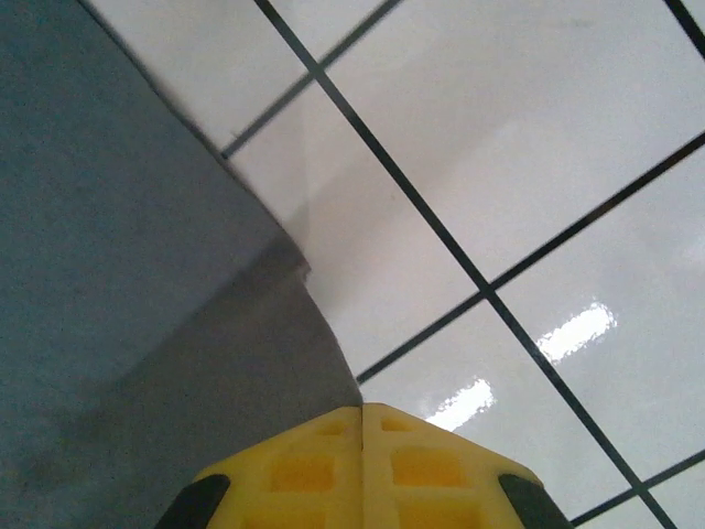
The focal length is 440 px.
the spot at pixel (x=296, y=344) distance to camera	0.170m
the spot at pixel (x=347, y=436) distance to camera	0.075m
the spot at pixel (x=365, y=157) distance to camera	0.156m
the spot at pixel (x=190, y=457) distance to camera	0.183m
the spot at pixel (x=130, y=407) distance to camera	0.183m
the spot at pixel (x=88, y=149) distance to camera	0.166m
sensor-to-spot at pixel (x=378, y=400) distance	0.174m
3D dist the spot at pixel (x=88, y=149) to the spot at pixel (x=378, y=400)	0.149m
